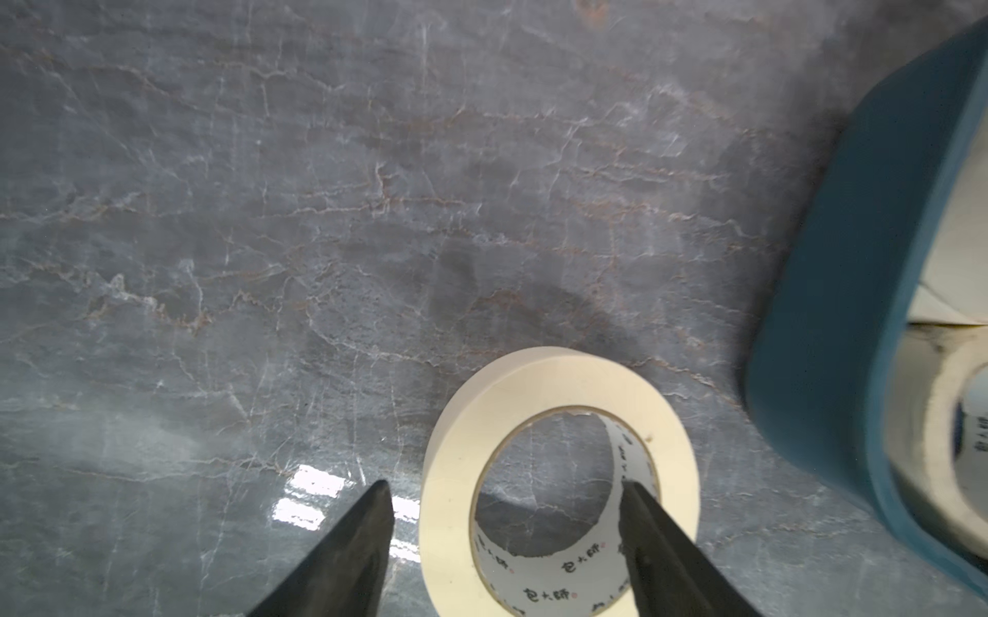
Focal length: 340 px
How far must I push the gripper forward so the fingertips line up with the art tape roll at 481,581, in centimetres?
1.0 centimetres along the approach axis.

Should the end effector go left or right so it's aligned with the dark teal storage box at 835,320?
Going by the photo, right.

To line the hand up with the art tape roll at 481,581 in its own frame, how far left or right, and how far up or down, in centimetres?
Move the gripper 0.8 centimetres left and 5.9 centimetres down.

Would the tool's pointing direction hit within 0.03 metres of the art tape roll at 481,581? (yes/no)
No.

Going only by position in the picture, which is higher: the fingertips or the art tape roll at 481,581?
In the picture, the fingertips appear higher than the art tape roll at 481,581.

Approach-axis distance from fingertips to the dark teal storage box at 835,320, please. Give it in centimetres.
Roughly 6.5 centimetres.

